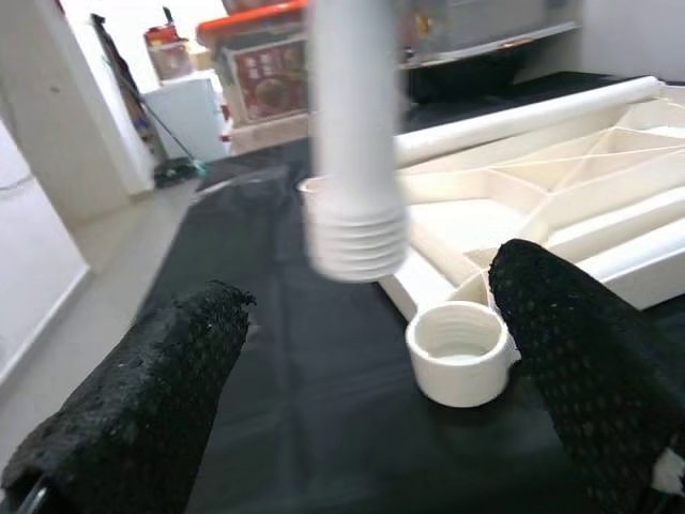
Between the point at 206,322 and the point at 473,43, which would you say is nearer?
the point at 206,322

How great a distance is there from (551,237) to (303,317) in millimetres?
215

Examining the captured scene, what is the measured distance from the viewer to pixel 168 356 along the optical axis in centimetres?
6.8

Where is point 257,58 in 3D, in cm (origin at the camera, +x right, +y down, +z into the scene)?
(-23.8, -53.3, 116.4)

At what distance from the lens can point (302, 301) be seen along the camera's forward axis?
391mm

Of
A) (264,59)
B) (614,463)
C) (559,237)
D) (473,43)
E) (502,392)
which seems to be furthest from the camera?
(264,59)

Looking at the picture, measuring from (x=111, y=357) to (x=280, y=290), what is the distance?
0.348 meters

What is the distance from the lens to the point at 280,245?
19.67 inches

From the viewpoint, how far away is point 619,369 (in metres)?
0.062

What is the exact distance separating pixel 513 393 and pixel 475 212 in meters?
0.218

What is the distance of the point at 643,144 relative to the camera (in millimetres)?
449

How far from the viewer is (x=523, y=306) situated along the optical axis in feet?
0.290

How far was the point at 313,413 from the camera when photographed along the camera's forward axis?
10.90 inches

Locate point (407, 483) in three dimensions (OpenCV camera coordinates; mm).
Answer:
(32, 119, 229)

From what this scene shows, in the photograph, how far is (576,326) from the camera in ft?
0.236

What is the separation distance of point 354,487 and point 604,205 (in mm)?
334

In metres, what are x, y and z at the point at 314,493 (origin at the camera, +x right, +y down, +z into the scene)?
(-0.017, 0.127, 0.234)

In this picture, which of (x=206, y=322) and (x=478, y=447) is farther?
(x=478, y=447)

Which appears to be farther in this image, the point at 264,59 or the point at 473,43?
the point at 264,59

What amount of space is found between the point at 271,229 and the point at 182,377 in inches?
19.07

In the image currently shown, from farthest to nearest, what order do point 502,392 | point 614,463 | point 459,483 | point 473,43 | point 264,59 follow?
point 264,59 → point 473,43 → point 502,392 → point 459,483 → point 614,463

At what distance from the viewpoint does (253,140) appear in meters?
1.224

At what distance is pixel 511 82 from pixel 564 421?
3.315 feet
